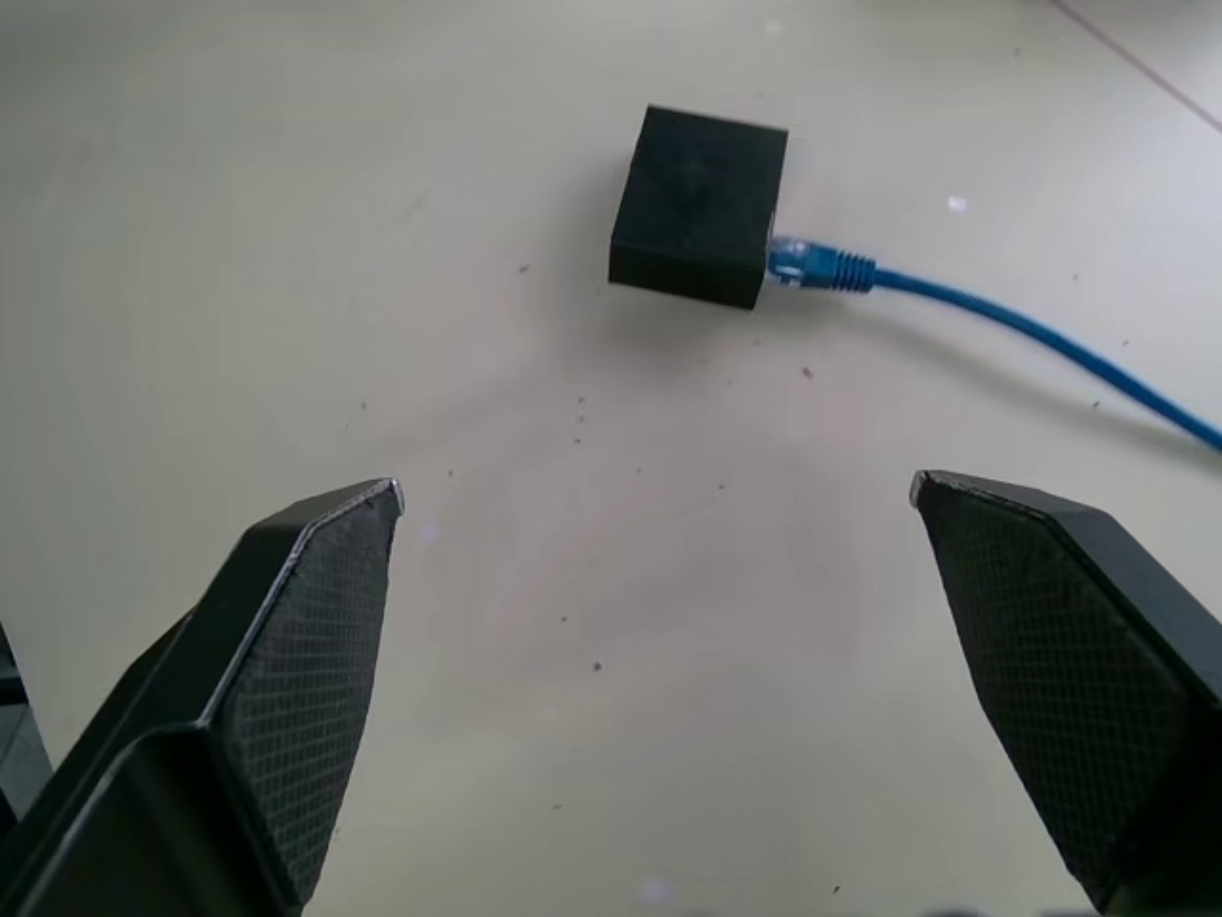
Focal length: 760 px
Can you estimate how wide the small black box actually is?
=> approximately 0.041 metres
So how far away from us is the small black box in this picture?
=> approximately 0.204 metres
